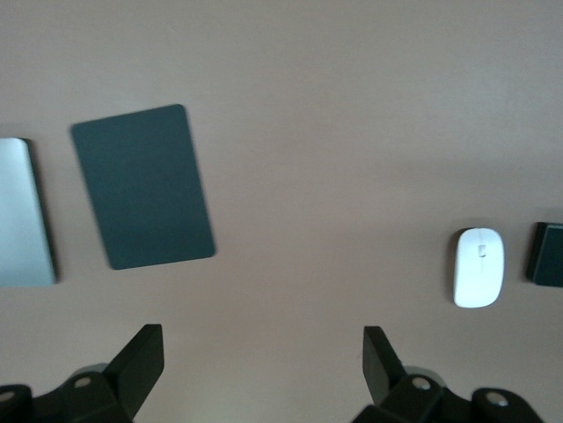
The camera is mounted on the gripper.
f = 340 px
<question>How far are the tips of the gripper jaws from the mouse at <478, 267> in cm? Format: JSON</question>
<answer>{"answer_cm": 37.8}</answer>
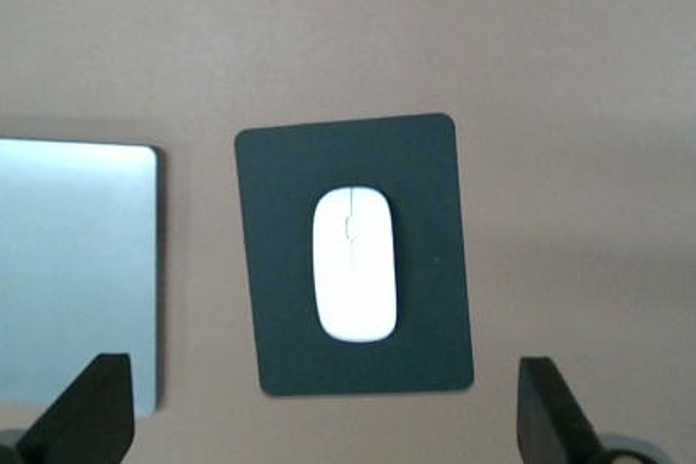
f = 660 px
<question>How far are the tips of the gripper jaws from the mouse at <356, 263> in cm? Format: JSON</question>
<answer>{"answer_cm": 30.3}</answer>
